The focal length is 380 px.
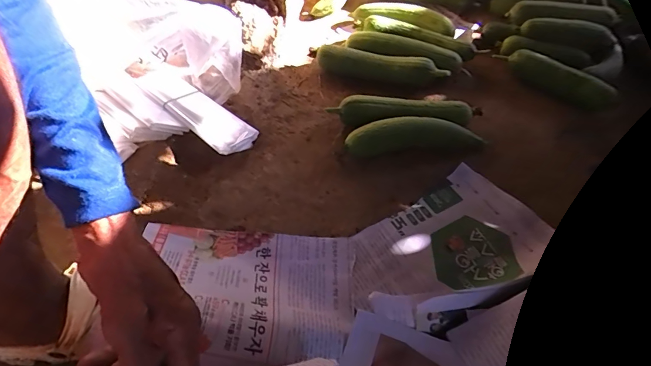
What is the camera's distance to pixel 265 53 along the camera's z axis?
28.32 inches

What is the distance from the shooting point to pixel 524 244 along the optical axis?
52.9 cm

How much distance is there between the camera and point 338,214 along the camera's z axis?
1.799 feet

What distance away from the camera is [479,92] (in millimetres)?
686

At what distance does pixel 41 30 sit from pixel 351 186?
1.309 ft

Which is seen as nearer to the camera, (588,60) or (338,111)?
(338,111)

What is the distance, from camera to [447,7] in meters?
0.898

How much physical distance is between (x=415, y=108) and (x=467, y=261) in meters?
0.248

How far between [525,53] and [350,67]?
0.334m

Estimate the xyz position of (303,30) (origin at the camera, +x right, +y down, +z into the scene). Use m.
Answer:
(-0.046, -0.320, 0.809)

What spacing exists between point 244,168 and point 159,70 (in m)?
0.270

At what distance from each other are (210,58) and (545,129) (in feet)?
1.999

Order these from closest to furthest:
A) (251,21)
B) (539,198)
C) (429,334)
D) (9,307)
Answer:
1. (9,307)
2. (429,334)
3. (539,198)
4. (251,21)

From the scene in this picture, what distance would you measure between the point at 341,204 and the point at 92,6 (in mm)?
511

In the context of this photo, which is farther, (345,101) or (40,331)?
(345,101)

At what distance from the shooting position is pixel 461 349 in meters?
0.421

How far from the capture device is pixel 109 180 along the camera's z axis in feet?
0.927

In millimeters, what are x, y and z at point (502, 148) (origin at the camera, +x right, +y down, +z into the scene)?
(291, -57, 634)

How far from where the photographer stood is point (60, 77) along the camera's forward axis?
0.922 feet

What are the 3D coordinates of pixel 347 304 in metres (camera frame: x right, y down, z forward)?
(0.027, 0.150, 0.475)

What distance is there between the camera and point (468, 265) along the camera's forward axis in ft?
1.664

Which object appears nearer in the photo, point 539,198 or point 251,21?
point 539,198

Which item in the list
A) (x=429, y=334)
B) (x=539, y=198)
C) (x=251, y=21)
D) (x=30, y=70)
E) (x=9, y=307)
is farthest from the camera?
(x=251, y=21)
